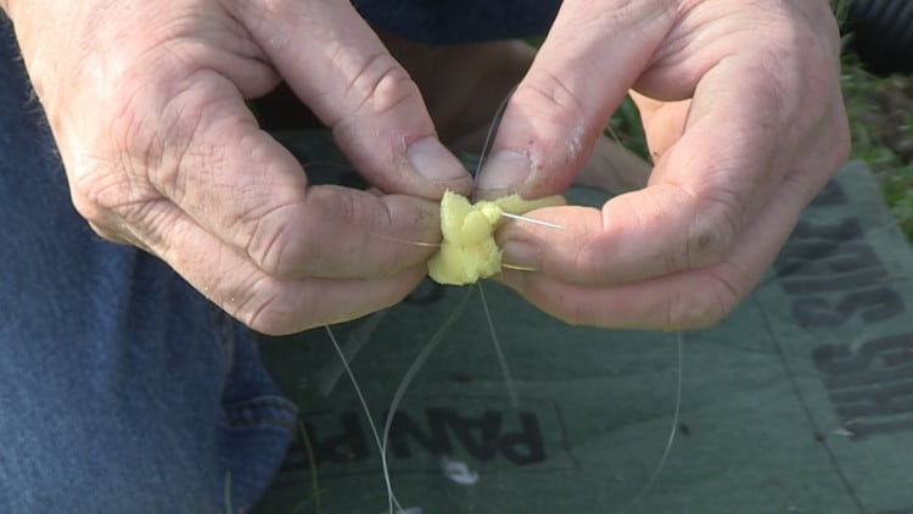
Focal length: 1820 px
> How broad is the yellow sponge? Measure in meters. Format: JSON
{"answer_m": 0.021}
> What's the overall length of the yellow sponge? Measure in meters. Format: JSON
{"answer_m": 0.036}
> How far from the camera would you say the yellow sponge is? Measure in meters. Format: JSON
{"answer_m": 0.428}
